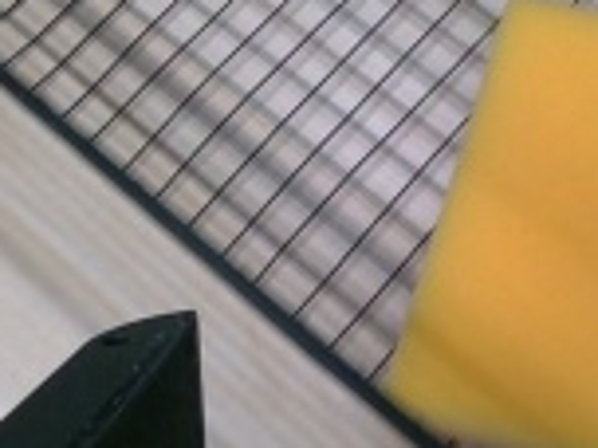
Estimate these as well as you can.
(1) depth from camera for the spot at (422,178)
Solution: The spot at (422,178) sits about 23.3 cm away.
(2) Please report the distance between the lens and the spot at (112,167).
Solution: Its depth is about 24.0 cm.
(3) What's the depth of the spot at (281,131) in this frame?
Solution: Close to 24.6 cm.
(4) How far from the camera would you say the spot at (64,1) is?
Solution: That's 27.3 cm.
(5) What depth would a depth sensor at the camera report for the spot at (308,68)?
Solution: About 25.1 cm from the camera.
